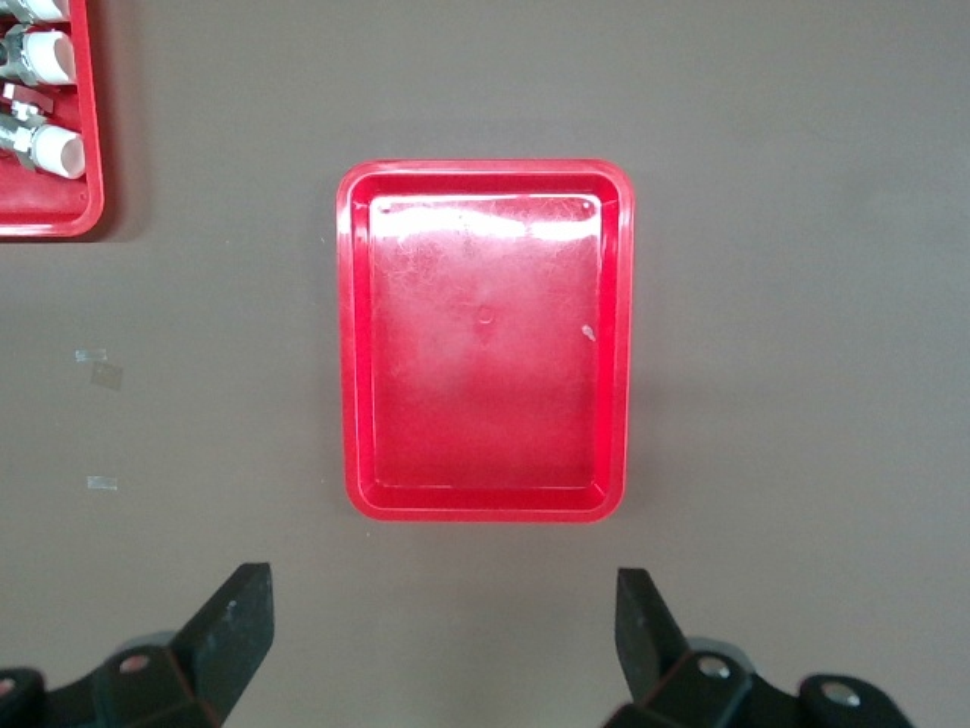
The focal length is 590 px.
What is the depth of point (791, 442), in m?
0.573
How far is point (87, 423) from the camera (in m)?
0.588
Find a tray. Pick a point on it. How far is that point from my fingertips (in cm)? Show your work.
Where the fingertips would meet: at (450, 580), depth: about 16.4 cm
Tray: at (487, 281), depth: about 55.7 cm
Ahead = object depth - fingertip depth = 55.7 - 16.4 = 39.3 cm
Right of the fingertips: about 0.9 cm
Down from the fingertips: about -14.0 cm
Distance = sqrt(ahead^2 + right^2 + down^2) = sqrt(39.3^2 + 0.9^2 + (-14.0)^2) = 41.7 cm
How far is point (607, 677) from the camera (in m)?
0.612
